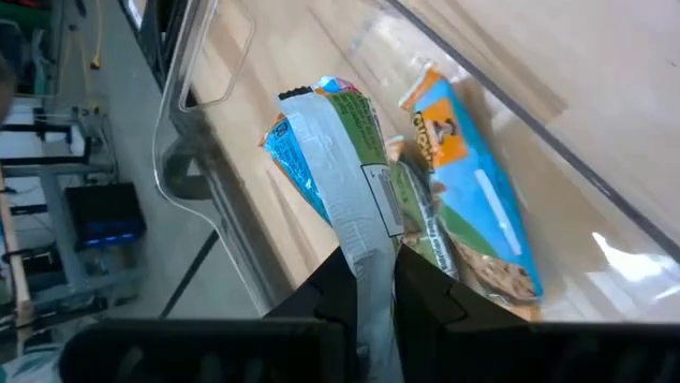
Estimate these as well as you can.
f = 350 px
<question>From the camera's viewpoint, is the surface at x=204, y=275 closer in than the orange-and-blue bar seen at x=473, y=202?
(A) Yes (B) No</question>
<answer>(B)</answer>
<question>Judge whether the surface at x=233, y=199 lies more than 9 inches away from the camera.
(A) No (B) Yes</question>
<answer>(B)</answer>
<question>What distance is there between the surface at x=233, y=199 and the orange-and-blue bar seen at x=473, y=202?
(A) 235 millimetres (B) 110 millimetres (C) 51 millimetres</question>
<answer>(A)</answer>
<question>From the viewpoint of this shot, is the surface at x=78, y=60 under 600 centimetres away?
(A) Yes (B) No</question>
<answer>(A)</answer>
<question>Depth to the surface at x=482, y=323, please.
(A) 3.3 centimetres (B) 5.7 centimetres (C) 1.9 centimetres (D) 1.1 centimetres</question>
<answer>(B)</answer>
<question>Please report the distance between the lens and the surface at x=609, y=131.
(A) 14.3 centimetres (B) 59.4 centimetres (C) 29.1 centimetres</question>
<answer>(A)</answer>
